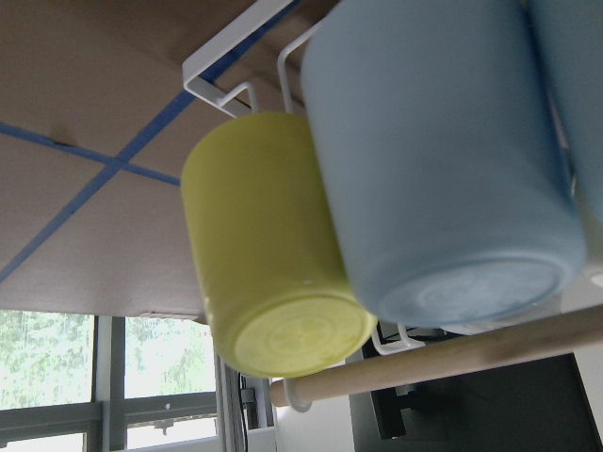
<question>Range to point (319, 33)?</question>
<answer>I'd estimate 13.2 centimetres.</answer>
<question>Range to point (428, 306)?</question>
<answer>I'd estimate 11.3 centimetres.</answer>
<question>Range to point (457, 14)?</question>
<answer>I'd estimate 10.3 centimetres.</answer>
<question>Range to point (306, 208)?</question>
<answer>I'd estimate 13.7 centimetres.</answer>
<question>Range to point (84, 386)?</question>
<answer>I'd estimate 195.5 centimetres.</answer>
